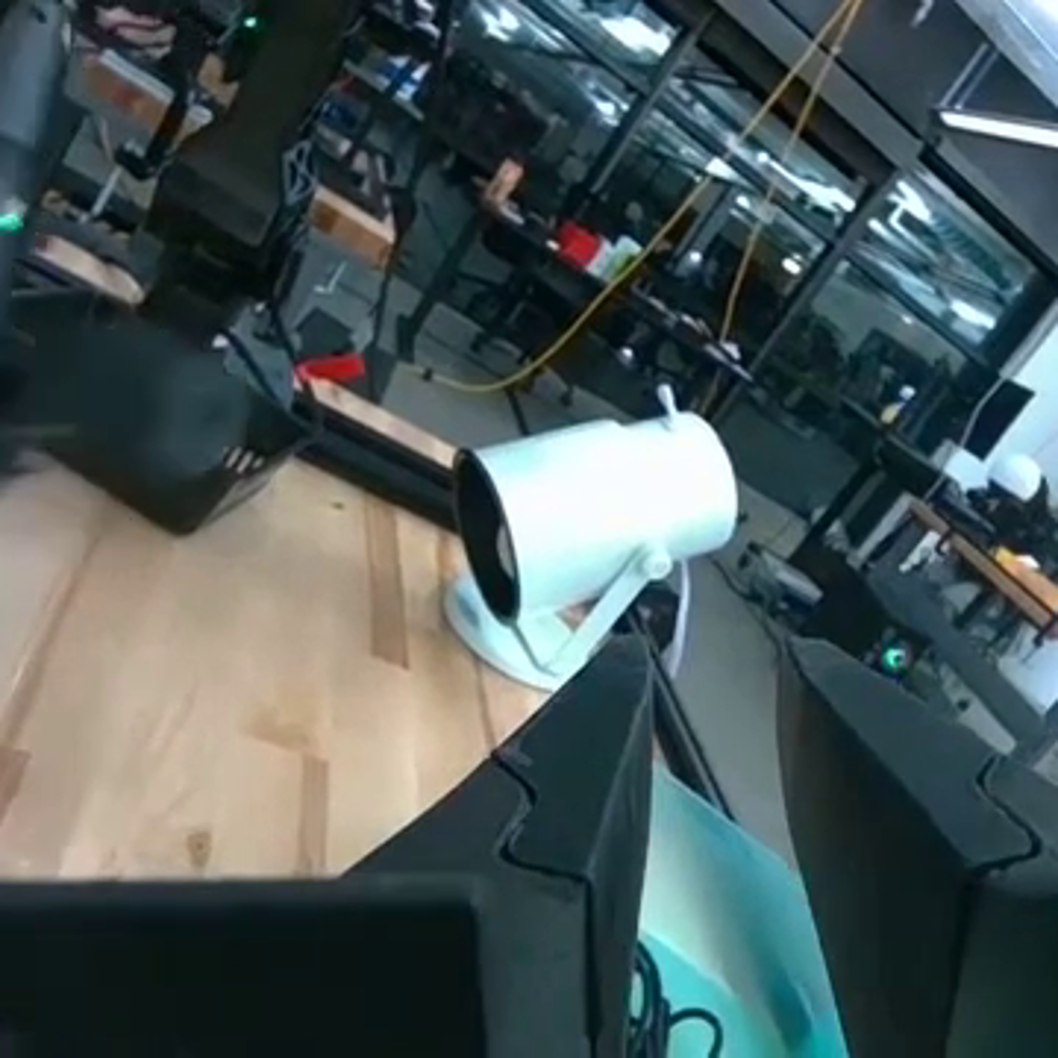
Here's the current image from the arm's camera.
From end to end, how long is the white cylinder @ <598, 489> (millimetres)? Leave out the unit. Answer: 172
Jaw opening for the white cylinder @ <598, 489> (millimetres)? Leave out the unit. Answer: 91
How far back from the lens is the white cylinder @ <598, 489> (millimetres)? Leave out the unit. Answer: 549
